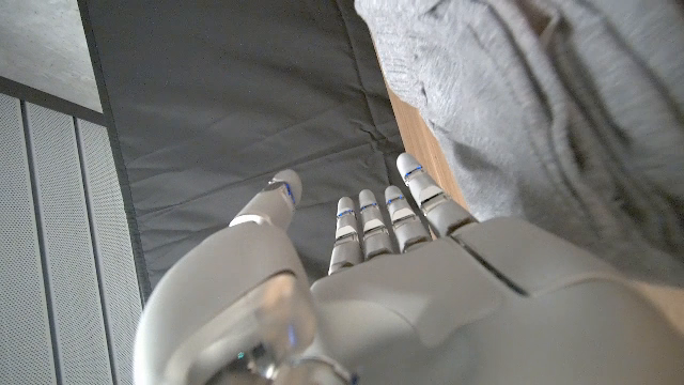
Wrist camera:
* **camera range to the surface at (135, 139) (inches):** 27.9
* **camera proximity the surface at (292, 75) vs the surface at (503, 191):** surface at (503, 191)
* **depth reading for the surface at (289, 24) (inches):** 24.2
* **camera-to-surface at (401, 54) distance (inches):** 8.7
